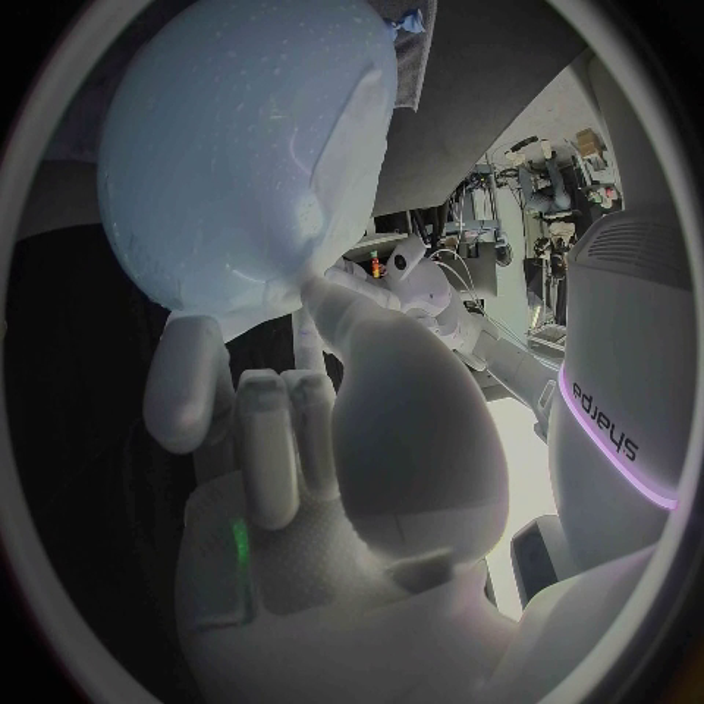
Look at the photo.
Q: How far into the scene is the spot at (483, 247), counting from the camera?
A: 112.6 cm
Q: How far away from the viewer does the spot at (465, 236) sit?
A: 112.0 cm
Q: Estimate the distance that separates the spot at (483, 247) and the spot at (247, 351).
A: 161.2 cm
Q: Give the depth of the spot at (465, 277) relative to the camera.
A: 120.6 cm
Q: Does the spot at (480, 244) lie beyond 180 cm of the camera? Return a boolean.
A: false
